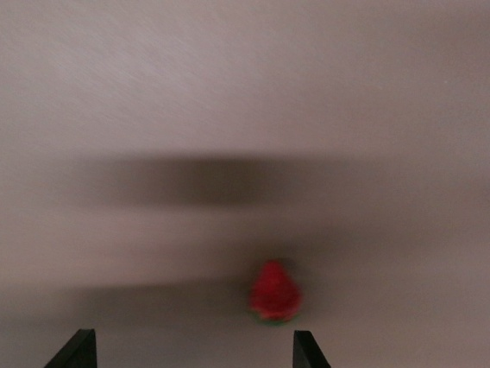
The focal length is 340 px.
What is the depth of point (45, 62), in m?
0.173
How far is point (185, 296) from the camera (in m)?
0.213
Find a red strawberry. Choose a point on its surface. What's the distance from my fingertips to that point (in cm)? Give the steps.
Where the fingertips would meet: at (195, 337), depth ≈ 16.4 cm
Red strawberry: at (276, 297), depth ≈ 19.1 cm
Forward = object depth − fingertip depth = 19.1 − 16.4 = 2.7 cm
Right of the fingertips ≈ 4.4 cm
Down from the fingertips ≈ -1.3 cm
Distance = √(forward² + right² + down²) = √(2.7² + 4.4² + (-1.3)²) = 5.3 cm
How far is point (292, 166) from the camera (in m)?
0.197
